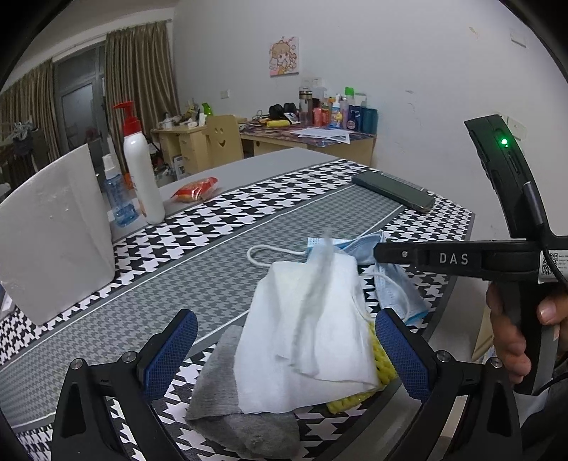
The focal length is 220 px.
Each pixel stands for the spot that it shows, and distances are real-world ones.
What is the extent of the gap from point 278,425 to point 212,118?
131.4 cm

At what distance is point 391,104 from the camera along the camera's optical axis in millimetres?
861

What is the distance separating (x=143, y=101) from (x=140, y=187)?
363.1 centimetres

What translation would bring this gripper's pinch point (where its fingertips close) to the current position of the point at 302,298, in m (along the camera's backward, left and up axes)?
(-0.014, -0.012, 0.000)

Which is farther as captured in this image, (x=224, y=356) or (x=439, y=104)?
(x=439, y=104)

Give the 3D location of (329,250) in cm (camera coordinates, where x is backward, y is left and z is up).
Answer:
(-17.8, -3.6, -0.3)

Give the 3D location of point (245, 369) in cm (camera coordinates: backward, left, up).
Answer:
(-12.7, 2.7, -8.1)

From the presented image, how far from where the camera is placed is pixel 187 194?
34.6 cm

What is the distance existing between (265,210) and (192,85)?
3104mm

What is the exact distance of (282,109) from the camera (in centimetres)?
117.3

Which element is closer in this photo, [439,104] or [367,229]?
[367,229]

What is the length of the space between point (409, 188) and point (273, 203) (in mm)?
267

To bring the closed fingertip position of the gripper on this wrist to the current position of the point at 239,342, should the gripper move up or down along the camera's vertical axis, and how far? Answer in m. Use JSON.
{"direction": "down", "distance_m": 0.034}

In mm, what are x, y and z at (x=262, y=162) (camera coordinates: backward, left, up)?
(-517, 58, 213)

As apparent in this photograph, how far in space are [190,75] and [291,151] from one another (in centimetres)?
287.7

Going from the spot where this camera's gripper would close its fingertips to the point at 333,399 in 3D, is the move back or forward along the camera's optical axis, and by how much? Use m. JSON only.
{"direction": "back", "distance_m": 0.027}

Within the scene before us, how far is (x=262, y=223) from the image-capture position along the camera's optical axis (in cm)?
29.4

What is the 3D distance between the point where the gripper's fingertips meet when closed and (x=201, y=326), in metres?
0.09

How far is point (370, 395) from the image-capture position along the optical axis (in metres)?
0.11

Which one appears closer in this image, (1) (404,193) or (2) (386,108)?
(1) (404,193)

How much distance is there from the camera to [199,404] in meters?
0.10

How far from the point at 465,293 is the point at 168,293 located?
326 mm

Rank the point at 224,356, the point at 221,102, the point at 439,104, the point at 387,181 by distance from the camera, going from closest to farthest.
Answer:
the point at 224,356 < the point at 387,181 < the point at 439,104 < the point at 221,102

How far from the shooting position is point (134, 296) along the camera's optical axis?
0.19m

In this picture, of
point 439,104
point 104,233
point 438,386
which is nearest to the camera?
point 438,386

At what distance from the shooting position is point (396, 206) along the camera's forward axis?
1.097 ft

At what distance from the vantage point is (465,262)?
8.6 cm
